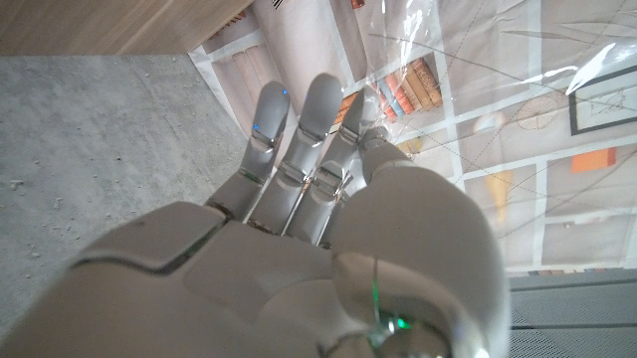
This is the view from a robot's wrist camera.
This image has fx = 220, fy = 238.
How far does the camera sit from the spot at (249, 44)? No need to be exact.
Approximately 53 cm.
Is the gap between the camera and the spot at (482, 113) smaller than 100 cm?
Yes
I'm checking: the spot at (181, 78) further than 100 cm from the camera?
No
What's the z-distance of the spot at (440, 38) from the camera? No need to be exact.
Roughly 44 cm from the viewpoint.
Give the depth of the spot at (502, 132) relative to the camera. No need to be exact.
I'd estimate 49 cm.
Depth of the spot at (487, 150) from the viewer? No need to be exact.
Its depth is about 51 cm.
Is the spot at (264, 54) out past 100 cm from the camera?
No
